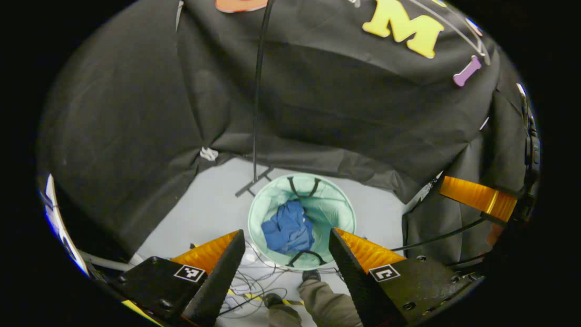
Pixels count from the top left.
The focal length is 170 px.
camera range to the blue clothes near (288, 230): 0.658 m
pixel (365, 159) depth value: 0.964 m
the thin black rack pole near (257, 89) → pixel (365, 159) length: 0.773 m
